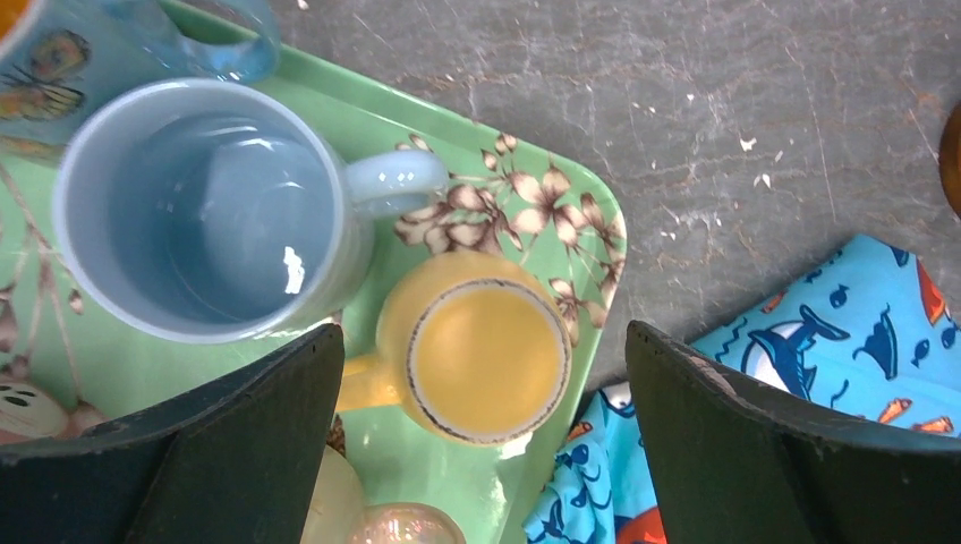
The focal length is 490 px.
Imagine someone sliding the light blue mug at (214,210) over to the yellow mug at (468,362). Right or left, in the image? right
Tell me if the light blue mug at (214,210) is up or down from the yellow mug at (468,362) in this photo. up
Would you say the light blue mug at (214,210) is closer to the viewer than the yellow mug at (468,362), or farther from the viewer? farther
